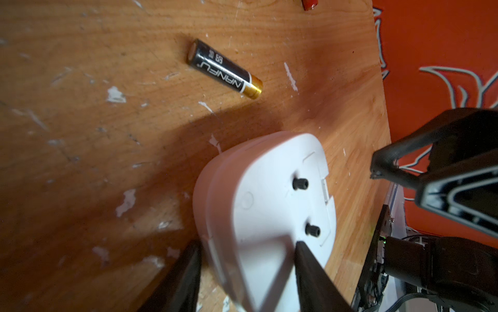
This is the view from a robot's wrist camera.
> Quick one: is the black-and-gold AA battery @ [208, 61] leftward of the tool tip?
yes
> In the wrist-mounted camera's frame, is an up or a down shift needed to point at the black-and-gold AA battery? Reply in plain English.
Up, as the camera sees it.
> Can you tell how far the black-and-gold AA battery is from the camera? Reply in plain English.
I'd say 9.4cm.
